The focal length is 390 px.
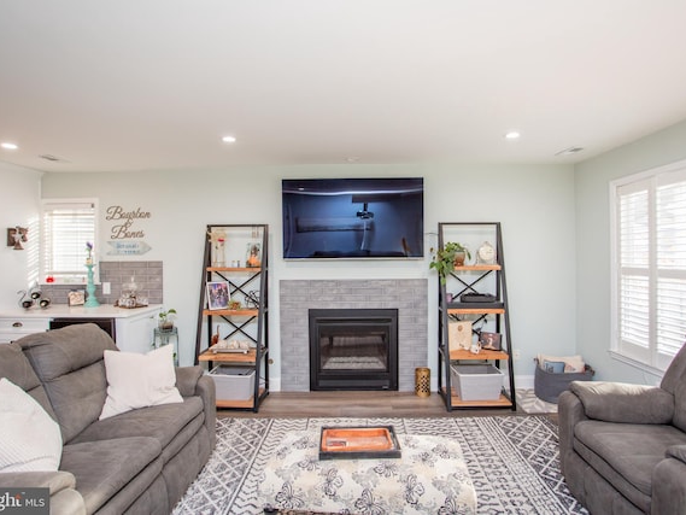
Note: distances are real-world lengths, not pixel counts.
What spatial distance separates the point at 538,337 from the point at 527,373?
0.42 metres

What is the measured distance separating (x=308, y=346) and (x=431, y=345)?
1.35 metres

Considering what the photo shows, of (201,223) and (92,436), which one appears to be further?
(201,223)

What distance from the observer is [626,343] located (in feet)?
11.4

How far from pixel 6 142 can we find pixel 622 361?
5.64m

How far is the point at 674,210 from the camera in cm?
293

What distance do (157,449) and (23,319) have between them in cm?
274

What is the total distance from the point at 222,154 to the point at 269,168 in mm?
684

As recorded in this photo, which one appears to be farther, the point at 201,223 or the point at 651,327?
the point at 201,223

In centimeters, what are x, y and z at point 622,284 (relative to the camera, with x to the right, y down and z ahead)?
(256, 24, 355)

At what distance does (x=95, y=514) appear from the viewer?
1.73m

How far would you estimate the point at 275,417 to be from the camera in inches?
144

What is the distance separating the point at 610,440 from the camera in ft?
6.93

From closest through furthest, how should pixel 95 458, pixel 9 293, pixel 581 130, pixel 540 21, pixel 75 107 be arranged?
pixel 540 21 < pixel 95 458 < pixel 75 107 < pixel 581 130 < pixel 9 293

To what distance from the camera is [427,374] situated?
4.13 meters

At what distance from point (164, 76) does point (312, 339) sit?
2.96 metres

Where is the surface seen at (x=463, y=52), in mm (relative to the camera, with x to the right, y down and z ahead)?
(574, -973, 1858)

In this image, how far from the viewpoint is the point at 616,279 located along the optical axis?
3.62 m

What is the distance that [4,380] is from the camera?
6.71ft

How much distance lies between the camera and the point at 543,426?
3360 millimetres

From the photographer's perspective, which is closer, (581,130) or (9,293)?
(581,130)

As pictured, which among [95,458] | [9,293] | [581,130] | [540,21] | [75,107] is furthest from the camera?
[9,293]

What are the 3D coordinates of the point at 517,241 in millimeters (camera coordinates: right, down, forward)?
(1929, -173, 4299)
